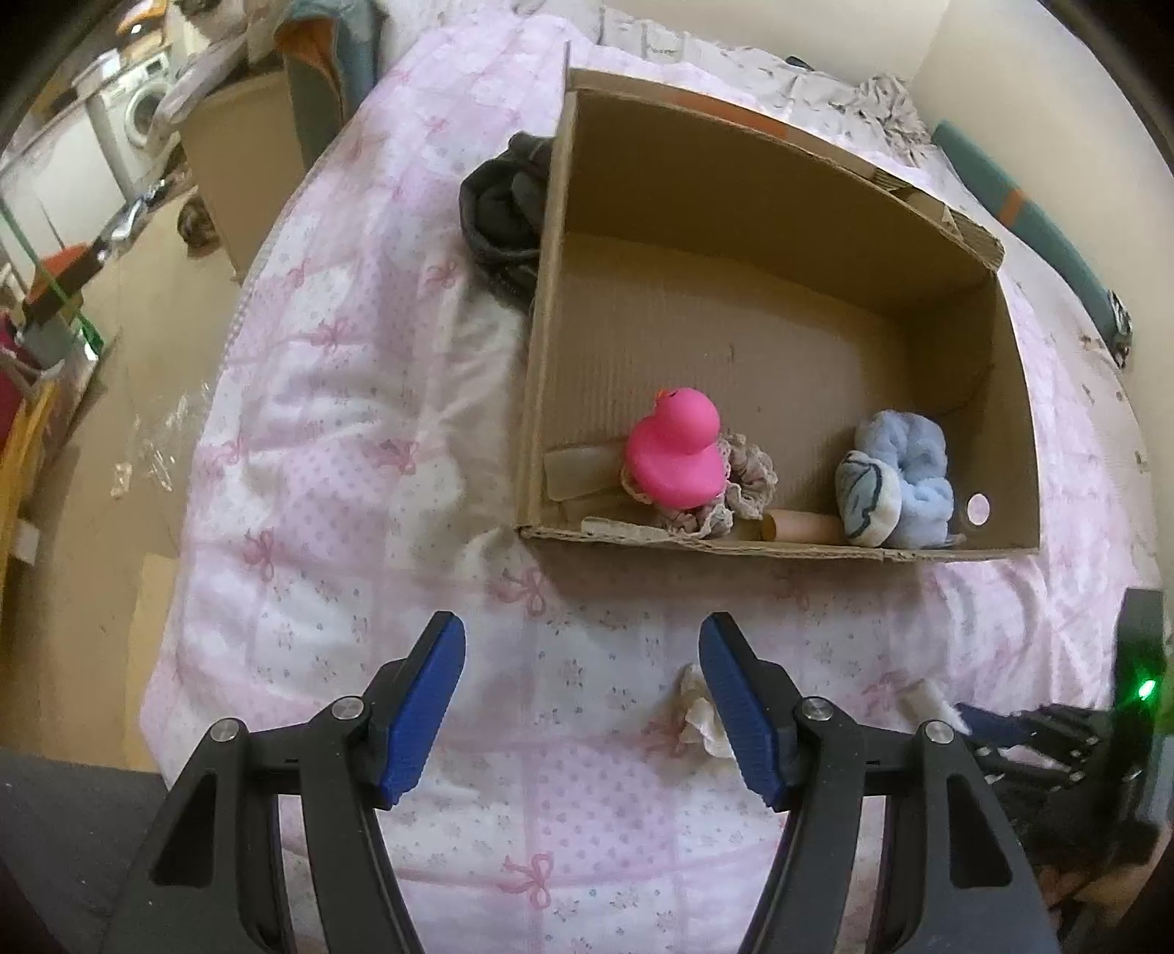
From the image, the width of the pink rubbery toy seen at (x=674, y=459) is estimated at 4.0 cm.
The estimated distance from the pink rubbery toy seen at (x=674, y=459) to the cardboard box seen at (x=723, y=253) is 15.4 cm.
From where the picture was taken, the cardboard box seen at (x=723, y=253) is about 24.1 cm away.
